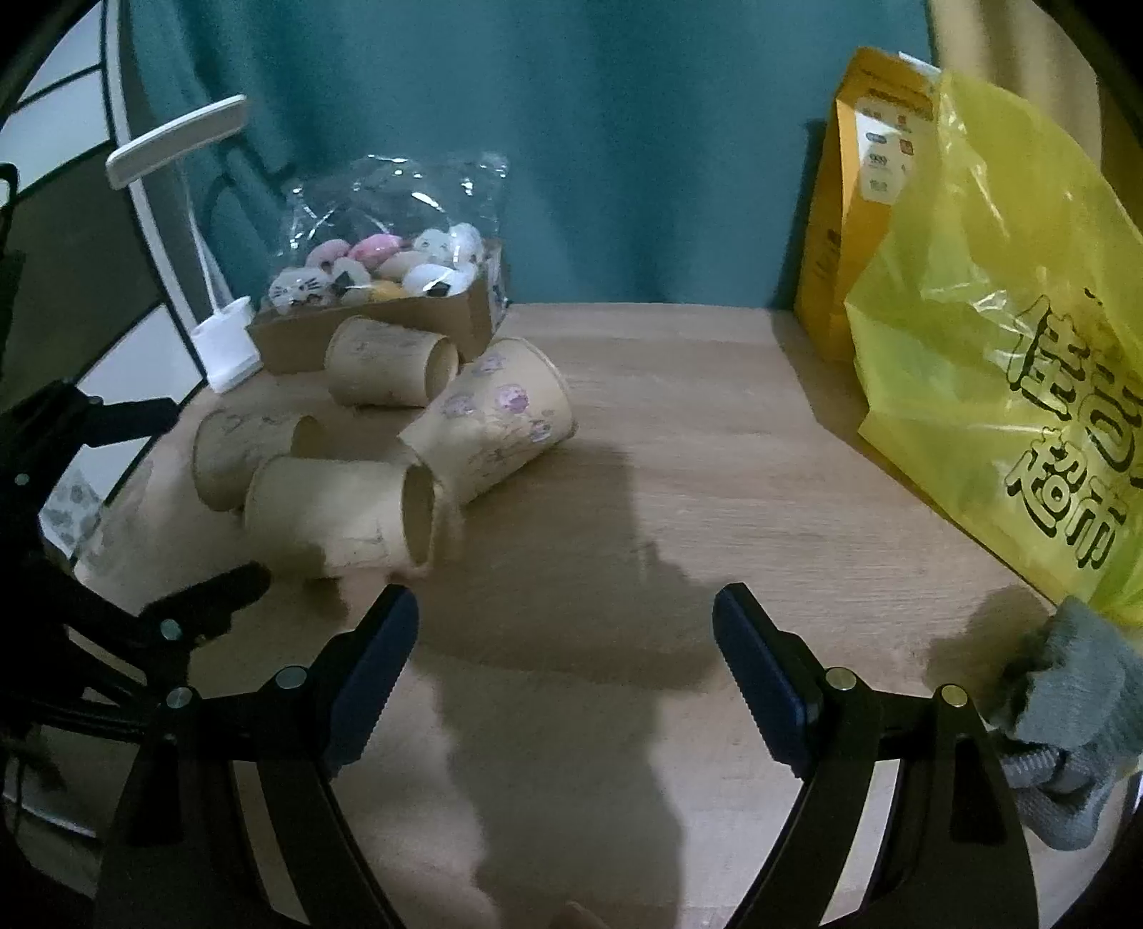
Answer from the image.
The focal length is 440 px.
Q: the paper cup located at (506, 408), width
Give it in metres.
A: 0.059
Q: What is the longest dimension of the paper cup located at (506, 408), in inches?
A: 3.3
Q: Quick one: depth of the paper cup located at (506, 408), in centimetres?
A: 22.1
